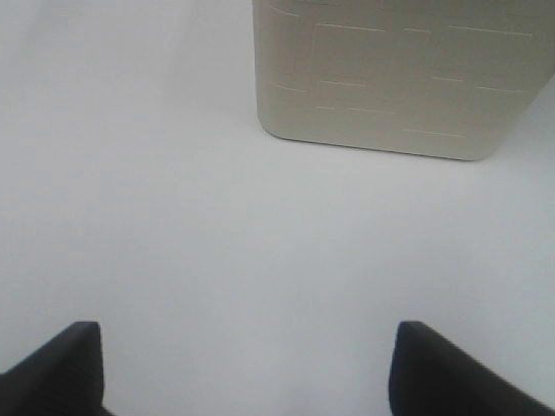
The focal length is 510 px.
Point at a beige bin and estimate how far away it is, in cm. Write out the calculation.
Position in the image: (399, 71)
Edge pixels: (256, 80), (548, 80)
Size in pixels = 548 - 256 = 292 px
Physical size ≈ 20.6 cm
Distance = focal length * physical size / size in pixels = 510 * 20.6 / 292 = 36.0 cm
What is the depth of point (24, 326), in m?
0.36
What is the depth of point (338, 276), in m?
0.38
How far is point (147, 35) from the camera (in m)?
0.55
